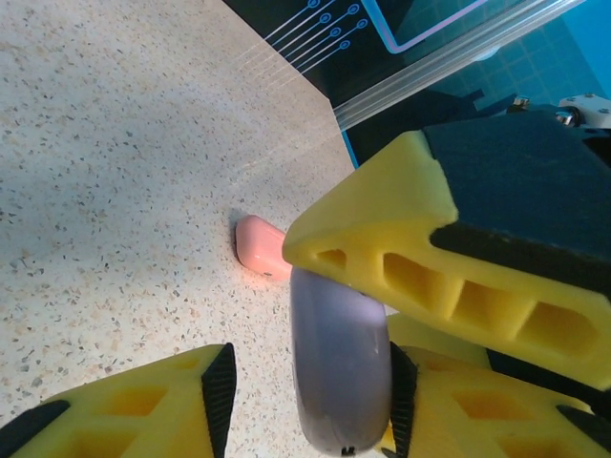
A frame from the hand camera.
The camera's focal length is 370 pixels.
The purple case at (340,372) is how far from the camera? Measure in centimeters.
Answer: ~7.4 centimeters.
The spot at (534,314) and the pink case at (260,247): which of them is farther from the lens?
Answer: The pink case at (260,247).
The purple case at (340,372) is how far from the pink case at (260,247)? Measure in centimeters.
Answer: ~21.0 centimeters.
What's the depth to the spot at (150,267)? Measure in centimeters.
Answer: ~20.9 centimeters.
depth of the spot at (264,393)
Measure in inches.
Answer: ~9.9 inches.
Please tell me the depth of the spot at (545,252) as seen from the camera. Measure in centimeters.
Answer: ~5.1 centimeters.
